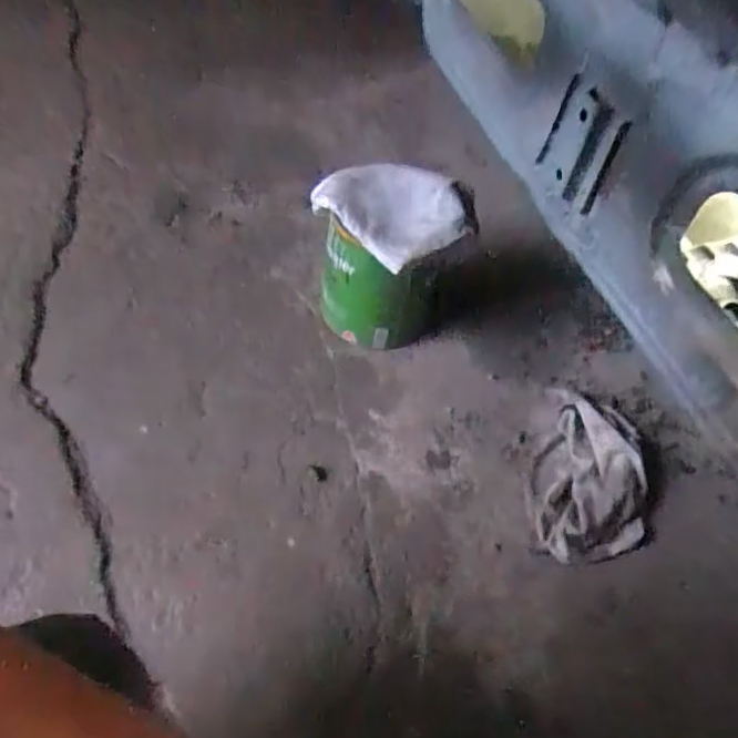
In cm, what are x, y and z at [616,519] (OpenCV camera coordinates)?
(29.3, 17.8, 74.7)

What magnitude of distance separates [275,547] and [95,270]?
0.52m

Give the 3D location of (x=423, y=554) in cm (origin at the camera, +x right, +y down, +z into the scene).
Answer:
(6.4, 21.6, 73.5)

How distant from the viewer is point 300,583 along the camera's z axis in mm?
710

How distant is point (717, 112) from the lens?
39.3cm

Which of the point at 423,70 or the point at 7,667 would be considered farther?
the point at 423,70

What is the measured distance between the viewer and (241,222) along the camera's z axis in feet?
3.36

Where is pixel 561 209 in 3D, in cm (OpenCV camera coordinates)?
(16.5, -13.6, 54.1)

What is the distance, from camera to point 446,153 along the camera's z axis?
50.57 inches

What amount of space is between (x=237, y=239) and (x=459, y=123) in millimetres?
509

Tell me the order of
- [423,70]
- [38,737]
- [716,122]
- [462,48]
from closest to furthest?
1. [38,737]
2. [716,122]
3. [462,48]
4. [423,70]

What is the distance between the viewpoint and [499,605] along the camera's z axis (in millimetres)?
707

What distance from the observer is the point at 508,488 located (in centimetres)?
79.4

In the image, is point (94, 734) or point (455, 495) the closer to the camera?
point (94, 734)

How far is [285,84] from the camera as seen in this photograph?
4.091 feet

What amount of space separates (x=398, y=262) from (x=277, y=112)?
2.314 feet

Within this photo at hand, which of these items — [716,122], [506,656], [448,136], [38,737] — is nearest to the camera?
[38,737]

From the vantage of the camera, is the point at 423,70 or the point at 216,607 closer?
the point at 216,607

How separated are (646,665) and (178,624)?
1.676 ft

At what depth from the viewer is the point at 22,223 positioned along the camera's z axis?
1.01 metres

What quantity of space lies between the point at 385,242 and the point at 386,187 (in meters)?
0.12

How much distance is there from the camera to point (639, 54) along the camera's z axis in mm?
438

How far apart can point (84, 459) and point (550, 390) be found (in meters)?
0.62
